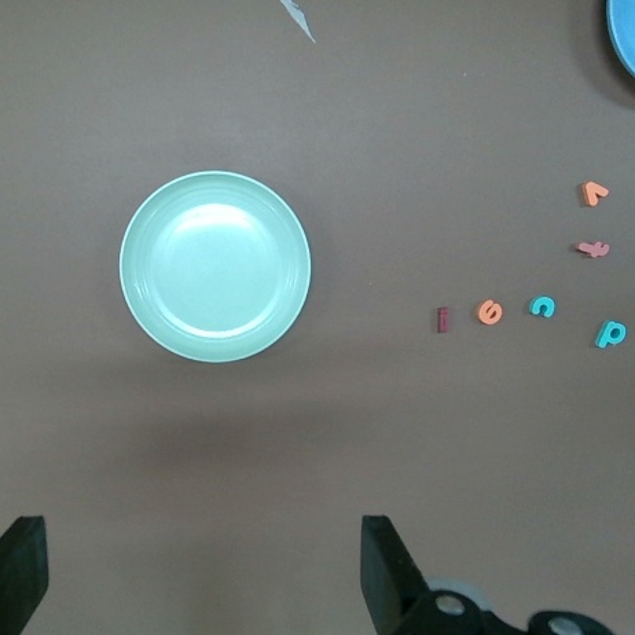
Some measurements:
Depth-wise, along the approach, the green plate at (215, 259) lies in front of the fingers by 41.6 centimetres.
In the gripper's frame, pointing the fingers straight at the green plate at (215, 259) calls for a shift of 1.6 centimetres to the left and 9.8 centimetres up.
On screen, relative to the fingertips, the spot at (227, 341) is higher.
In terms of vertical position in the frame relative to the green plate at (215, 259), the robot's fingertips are further down.
